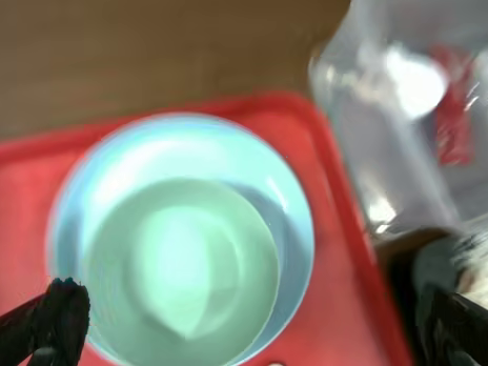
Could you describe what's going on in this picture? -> A pale green bowl sits on a light blue dish, both on a red tray over a brown surface. To the right is a clear plastic container with something red and something white in it. The picture is blurry, and black gripper tips poke in at the lower corners.
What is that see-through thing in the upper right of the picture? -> It looks like a clear plastic container with a few items inside.
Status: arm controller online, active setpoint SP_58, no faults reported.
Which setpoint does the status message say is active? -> The active setpoint is SP_58.
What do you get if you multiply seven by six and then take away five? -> You get 37.
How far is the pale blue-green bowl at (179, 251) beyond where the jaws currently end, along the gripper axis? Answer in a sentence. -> The approach depth from the fingertips to the pale blue-green bowl at (179, 251) is about 0.136 m.
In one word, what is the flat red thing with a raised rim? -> Tray
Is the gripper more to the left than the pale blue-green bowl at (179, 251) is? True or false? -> false
